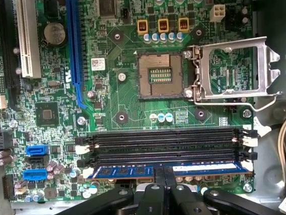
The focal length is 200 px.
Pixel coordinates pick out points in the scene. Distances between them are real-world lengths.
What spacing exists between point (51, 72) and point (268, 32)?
0.20 meters

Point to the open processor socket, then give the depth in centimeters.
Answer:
(161, 76), 18.6 centimeters

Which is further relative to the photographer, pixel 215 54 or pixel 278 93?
pixel 215 54

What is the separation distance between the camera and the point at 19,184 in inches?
7.74

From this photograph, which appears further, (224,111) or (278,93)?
(224,111)

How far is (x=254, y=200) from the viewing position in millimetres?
196

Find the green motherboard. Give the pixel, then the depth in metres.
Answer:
(124, 99), 0.190 metres

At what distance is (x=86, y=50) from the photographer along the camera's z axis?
0.622 ft

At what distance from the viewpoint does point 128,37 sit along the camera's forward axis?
18.7cm

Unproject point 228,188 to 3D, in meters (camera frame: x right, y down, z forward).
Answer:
(0.084, 0.080, 0.191)

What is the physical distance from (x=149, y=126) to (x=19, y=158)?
13.4cm

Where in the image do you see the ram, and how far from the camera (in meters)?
[124,171], 0.177 meters

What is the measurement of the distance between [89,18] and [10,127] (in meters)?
0.13

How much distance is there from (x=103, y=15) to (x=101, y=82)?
0.06 metres

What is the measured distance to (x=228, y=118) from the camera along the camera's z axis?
0.19m

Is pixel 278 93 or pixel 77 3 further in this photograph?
pixel 77 3

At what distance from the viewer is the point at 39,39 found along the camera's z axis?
0.628 feet

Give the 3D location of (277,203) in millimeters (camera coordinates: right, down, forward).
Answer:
(134, 96, 192)

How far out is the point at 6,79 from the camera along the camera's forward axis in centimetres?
18.5

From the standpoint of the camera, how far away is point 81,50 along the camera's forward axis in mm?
190
